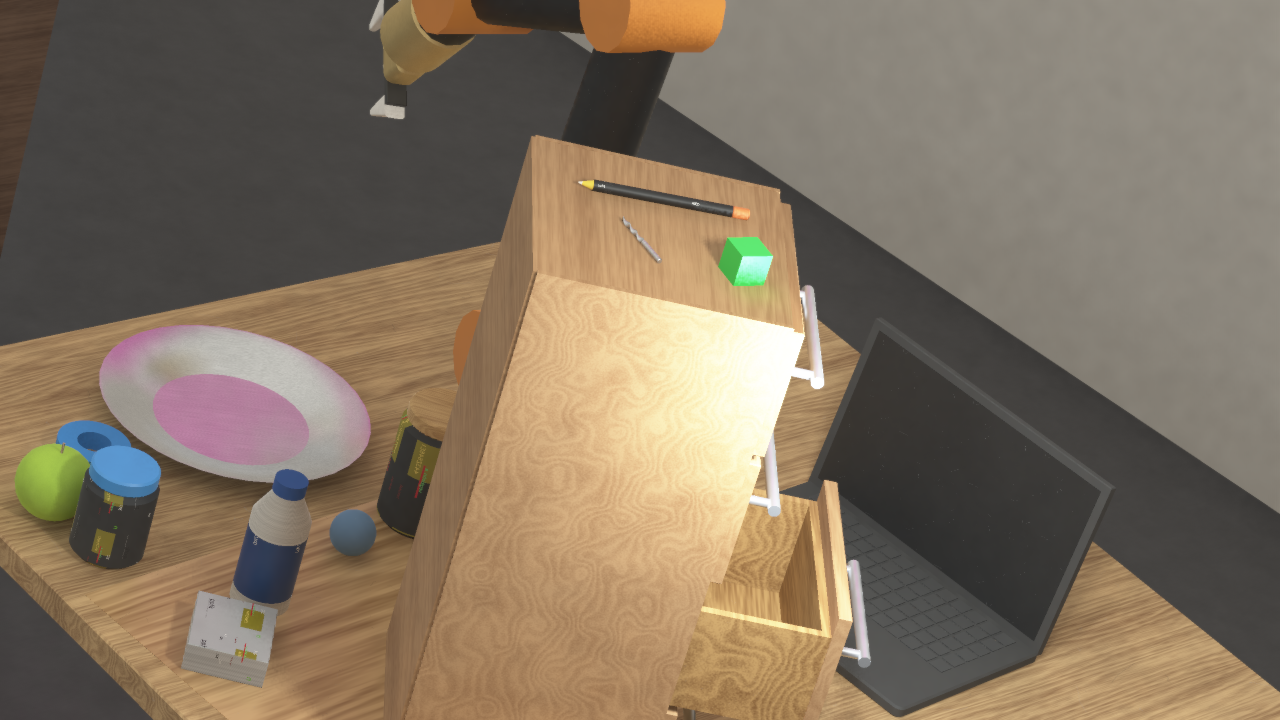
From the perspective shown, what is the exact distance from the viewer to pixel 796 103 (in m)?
7.071

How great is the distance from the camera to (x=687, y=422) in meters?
3.791

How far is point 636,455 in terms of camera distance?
12.487 ft

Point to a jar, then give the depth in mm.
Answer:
(115, 507), 4097 mm

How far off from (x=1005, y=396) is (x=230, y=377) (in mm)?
2472

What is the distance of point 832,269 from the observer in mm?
6931

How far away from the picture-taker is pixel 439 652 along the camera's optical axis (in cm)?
390.4

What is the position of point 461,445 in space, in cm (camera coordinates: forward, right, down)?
(392.6, -15.0, 7.2)

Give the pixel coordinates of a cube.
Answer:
(745, 261)

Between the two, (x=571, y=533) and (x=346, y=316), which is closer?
(x=571, y=533)

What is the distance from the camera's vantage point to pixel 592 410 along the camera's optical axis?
12.409 ft

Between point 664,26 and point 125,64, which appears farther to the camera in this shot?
point 125,64

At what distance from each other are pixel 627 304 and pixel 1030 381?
10.262 feet

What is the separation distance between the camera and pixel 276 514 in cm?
409.1

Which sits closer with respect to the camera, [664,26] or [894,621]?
[664,26]

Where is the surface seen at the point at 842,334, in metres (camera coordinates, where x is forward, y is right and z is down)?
(6.774, 0.294, -0.037)

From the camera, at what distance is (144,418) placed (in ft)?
14.252

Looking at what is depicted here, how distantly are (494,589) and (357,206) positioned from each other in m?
2.886

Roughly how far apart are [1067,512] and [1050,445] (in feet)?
0.212
